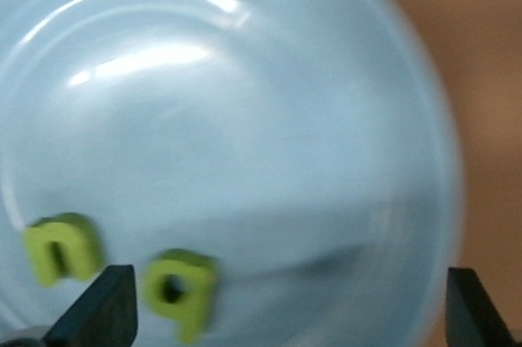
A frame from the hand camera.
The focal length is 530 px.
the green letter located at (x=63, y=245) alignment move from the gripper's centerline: Left: 8 centimetres, then up: 1 centimetre.
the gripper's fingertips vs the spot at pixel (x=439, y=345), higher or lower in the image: Higher.
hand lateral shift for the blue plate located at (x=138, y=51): Left: 5 centimetres.
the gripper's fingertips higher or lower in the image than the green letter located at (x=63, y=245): Lower.
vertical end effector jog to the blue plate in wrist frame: Up: 8 centimetres.
